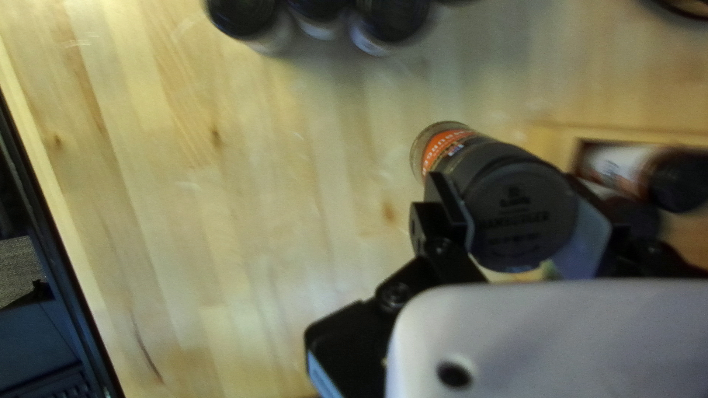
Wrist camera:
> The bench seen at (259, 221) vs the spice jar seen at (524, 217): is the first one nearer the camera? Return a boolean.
false
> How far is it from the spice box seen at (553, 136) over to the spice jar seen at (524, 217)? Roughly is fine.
21 cm
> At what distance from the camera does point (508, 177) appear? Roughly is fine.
14 cm
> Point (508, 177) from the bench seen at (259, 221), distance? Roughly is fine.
28 cm
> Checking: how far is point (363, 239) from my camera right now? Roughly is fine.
38 cm
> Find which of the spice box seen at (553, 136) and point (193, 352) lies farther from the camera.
point (193, 352)
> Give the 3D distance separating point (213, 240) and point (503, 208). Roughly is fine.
30 cm
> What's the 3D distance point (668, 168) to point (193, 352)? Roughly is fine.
44 cm
